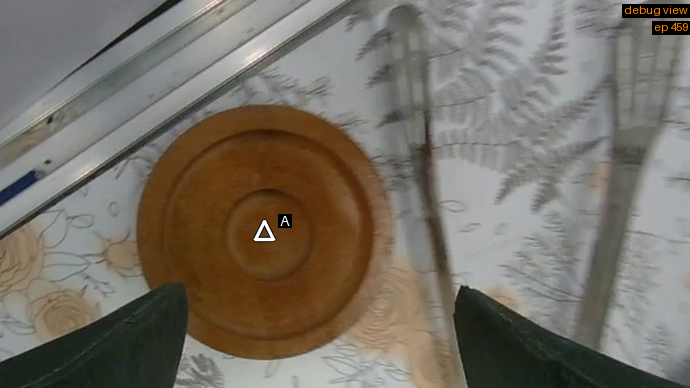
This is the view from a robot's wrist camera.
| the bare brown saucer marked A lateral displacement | left 2.6 cm |
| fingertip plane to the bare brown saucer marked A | 6.4 cm |
